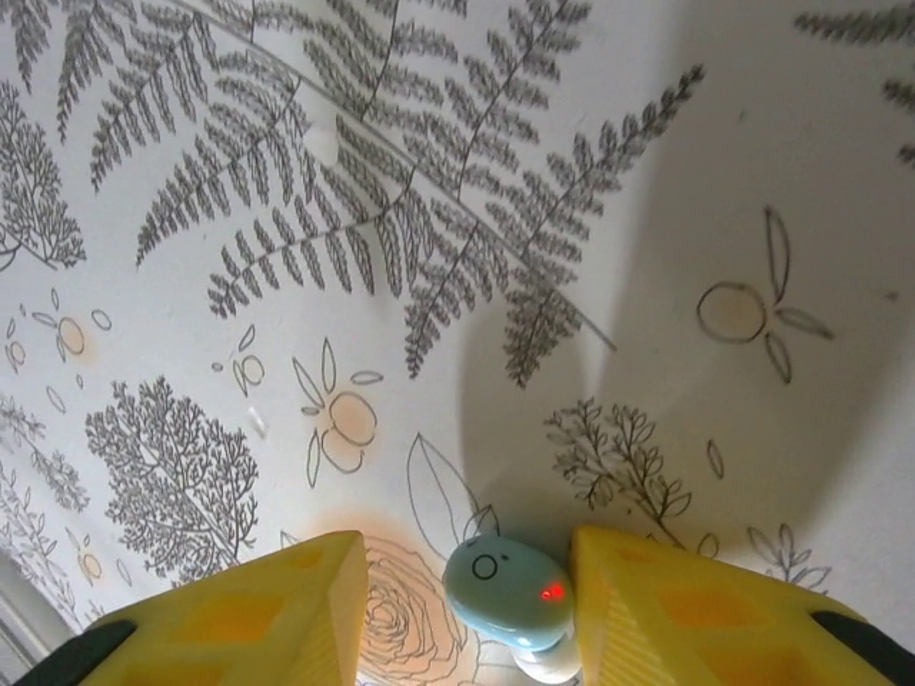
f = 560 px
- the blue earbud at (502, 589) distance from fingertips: 0.8 cm
